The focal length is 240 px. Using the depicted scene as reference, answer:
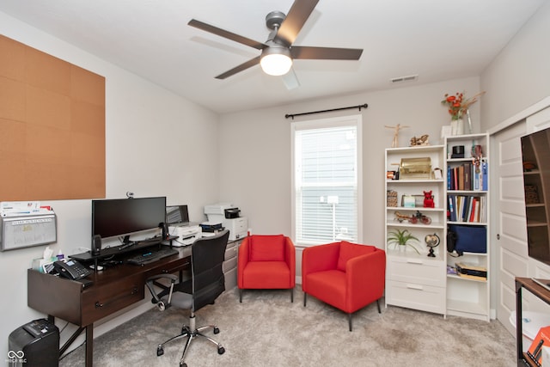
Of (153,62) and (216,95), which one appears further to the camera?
(216,95)

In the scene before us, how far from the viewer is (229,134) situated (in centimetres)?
427

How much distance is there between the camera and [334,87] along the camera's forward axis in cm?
321

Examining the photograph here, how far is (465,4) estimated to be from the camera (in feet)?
5.82

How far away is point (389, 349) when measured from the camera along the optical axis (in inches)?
86.4

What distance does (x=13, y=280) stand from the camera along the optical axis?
1.86 metres

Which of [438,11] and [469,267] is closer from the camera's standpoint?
[438,11]

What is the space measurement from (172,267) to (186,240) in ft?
2.02

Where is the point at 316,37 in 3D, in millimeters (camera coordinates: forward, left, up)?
(2146, -369, 1294)

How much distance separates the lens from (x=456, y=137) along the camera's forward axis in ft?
9.02

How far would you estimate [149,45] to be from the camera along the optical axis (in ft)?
7.44

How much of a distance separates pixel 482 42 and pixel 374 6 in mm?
1268

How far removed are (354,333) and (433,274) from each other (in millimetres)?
1163

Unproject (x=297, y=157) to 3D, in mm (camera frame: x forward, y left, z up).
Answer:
(3811, -358, 405)

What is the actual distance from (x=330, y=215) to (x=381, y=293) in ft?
3.97

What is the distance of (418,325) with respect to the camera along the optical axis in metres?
2.58

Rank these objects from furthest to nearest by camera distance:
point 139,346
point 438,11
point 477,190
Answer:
point 477,190, point 139,346, point 438,11

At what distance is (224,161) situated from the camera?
4297mm

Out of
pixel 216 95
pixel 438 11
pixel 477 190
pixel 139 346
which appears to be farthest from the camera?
pixel 216 95

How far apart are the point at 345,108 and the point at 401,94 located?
74 cm

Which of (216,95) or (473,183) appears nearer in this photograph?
(473,183)

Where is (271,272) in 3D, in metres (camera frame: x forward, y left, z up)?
(3.09, 0.04, -1.14)

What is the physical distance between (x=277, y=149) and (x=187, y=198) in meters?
1.58
